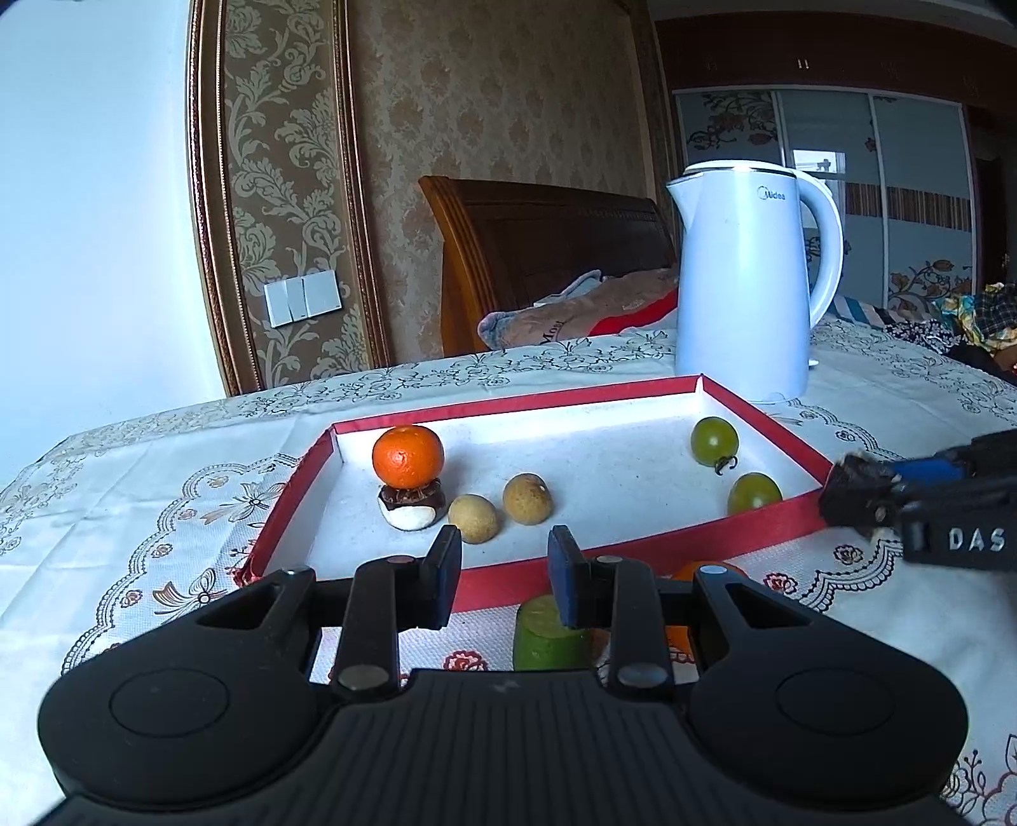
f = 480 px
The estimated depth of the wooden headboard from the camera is 1392 mm.
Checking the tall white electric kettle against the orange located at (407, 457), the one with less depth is the orange.
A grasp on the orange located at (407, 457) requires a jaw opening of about 43 mm.
